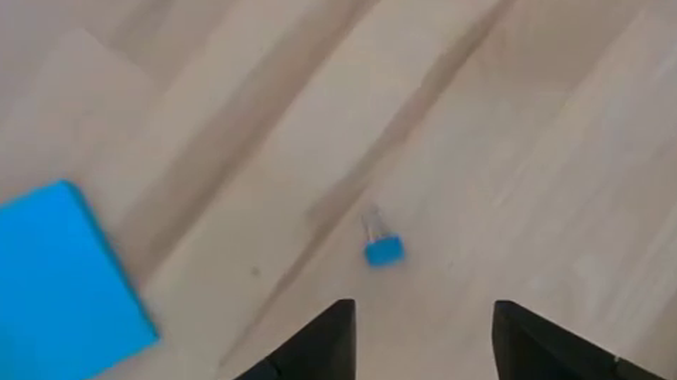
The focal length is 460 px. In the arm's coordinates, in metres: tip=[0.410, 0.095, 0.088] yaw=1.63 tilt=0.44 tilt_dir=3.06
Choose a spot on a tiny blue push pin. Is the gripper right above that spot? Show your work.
Tiny blue push pin: at (383, 247)
Going straight down, the gripper lands at: (387, 297)
Offset right in the image ~ -0.003 m
Offset up in the image ~ 0.021 m
Image right, in the arm's axes = (cos(yaw), sin(yaw)) = (cos(1.63), sin(1.63)) = (-0.059, 0.998)
Image up, in the arm's axes = (-sin(yaw), cos(yaw)) = (-0.998, -0.059)
Move = offset right * image right + offset up * image up = -0.003 * (-0.059, 0.998) + 0.021 * (-0.998, -0.059) = (-0.021, -0.004) m
Target = tip + move = (0.410, 0.095) + (-0.021, -0.004) = (0.389, 0.091) m
Distance to move = sqrt((-0.021)**2 + (-0.004)**2) = 0.021 m
Lined up (within 0.02 m)? 0.021 >= 0.02, so no
